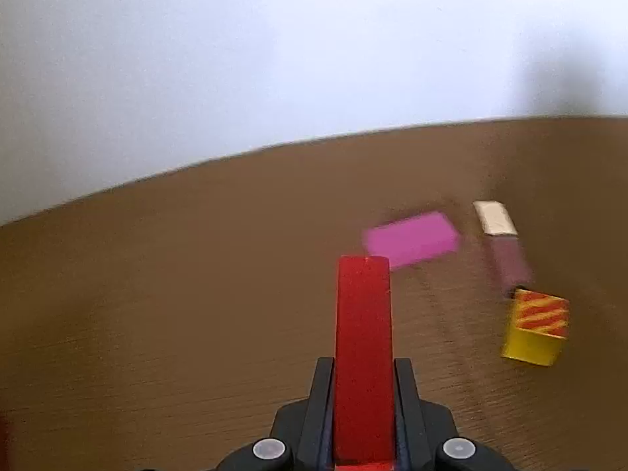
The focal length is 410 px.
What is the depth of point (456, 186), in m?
0.396
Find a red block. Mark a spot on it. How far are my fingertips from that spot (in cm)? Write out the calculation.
Where the fingertips would meet: at (366, 369), depth ≈ 13.1 cm
Red block: at (362, 323), depth ≈ 10.9 cm
Forward = object depth − fingertip depth = 10.9 − 13.1 = -2.2 cm
Right of the fingertips ≈ -0.1 cm
Down from the fingertips ≈ -1.8 cm
Distance = √(forward² + right² + down²) = √((-2.2)² + (-0.1)² + (-1.8)²) = 2.8 cm
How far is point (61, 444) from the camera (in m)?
0.219
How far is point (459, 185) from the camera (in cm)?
39.6
